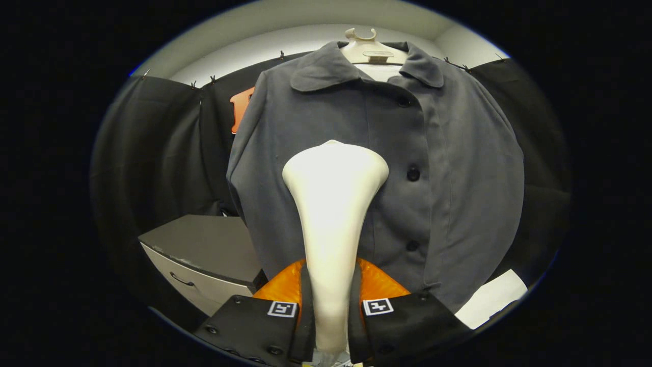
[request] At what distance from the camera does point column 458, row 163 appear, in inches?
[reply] 6.5 in
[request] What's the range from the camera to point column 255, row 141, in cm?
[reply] 18.3 cm
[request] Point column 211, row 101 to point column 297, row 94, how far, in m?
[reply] 1.190 m
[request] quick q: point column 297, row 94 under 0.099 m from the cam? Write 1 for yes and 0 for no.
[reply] 0
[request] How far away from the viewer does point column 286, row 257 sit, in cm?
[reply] 18.4 cm
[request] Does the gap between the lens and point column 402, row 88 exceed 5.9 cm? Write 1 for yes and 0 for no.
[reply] 1
